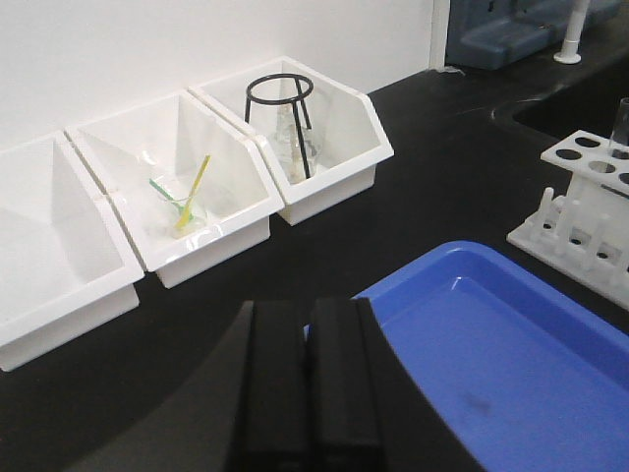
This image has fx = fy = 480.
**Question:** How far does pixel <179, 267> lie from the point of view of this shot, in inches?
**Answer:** 19.8 in

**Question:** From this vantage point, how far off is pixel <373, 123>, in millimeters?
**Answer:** 579 mm

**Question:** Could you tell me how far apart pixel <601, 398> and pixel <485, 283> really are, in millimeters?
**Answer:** 135 mm

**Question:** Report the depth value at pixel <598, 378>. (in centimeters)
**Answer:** 39.0 cm

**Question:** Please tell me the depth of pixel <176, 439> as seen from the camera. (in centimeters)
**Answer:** 6.9 cm

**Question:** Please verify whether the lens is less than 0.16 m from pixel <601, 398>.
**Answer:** no

